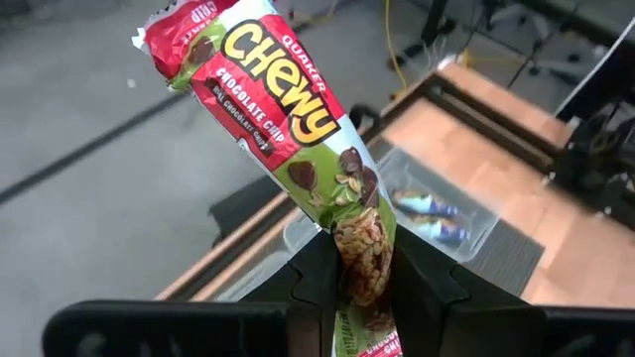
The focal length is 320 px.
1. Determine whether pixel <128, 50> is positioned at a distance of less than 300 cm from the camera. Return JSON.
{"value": true}
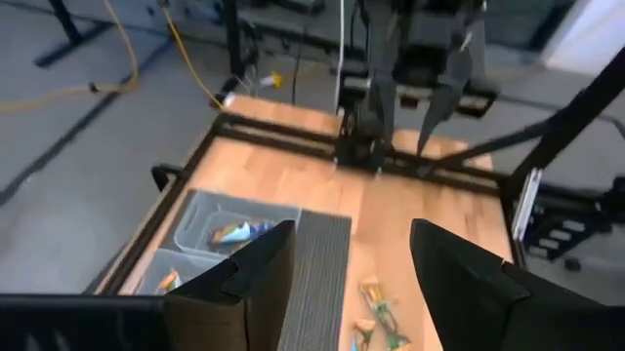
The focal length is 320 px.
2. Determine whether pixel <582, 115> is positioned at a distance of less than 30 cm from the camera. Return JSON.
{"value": false}
